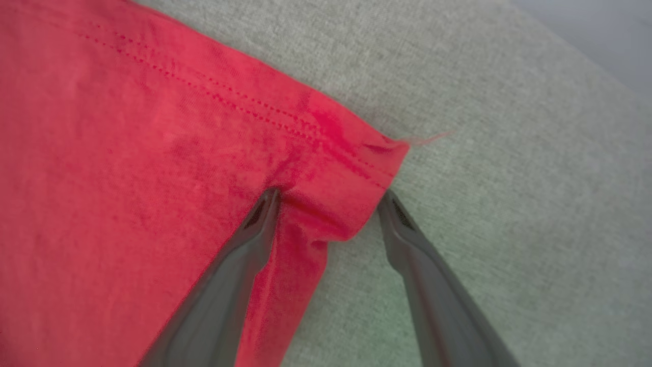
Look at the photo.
Point <601, 124> appears at a camera distance of 4.0 in.
The actual distance between point <601, 124> and point <481, 330> is close to 4.4 in.
The distance between the camera and point <424, 53> comes out to 3.9 in.
Of the two, point <481, 330> and point <409, 28>, the farther is point <409, 28>.
